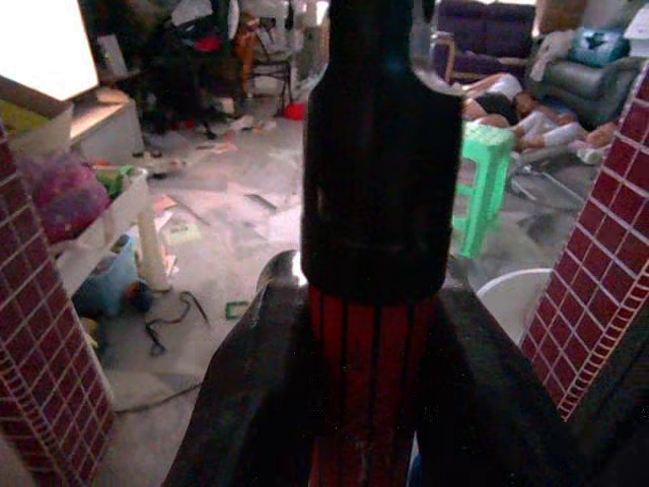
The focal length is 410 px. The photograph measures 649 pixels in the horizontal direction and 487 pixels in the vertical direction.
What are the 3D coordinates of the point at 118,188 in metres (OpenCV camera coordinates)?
(-0.512, -0.136, 1.011)

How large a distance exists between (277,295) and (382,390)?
0.024 m

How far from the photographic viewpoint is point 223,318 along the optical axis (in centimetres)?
121.5

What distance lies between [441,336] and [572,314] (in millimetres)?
725

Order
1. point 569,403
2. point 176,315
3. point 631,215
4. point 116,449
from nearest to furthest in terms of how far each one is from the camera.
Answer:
point 631,215
point 569,403
point 116,449
point 176,315

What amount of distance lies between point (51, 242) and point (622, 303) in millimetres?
982

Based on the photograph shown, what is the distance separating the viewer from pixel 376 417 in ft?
0.231

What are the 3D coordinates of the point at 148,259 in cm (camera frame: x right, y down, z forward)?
(-52.0, 4.5, 120.4)

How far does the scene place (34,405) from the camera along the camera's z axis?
2.125 feet

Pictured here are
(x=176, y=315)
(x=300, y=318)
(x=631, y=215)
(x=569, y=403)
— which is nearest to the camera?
(x=300, y=318)

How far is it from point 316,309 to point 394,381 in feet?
0.057

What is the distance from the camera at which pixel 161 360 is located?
107.2 centimetres

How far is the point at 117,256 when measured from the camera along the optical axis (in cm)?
117.2

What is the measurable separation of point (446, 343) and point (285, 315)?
0.085 ft

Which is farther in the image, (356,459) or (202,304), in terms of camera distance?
(202,304)

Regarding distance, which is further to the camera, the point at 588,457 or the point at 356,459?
the point at 588,457

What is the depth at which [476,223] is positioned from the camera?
145.0 cm

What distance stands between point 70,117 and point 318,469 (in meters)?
1.221

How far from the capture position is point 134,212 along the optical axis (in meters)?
1.057

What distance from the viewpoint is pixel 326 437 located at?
2.97 inches

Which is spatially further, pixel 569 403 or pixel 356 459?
pixel 569 403

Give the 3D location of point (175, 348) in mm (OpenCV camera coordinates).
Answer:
(-406, 281, 1110)

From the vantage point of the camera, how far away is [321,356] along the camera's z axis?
67mm
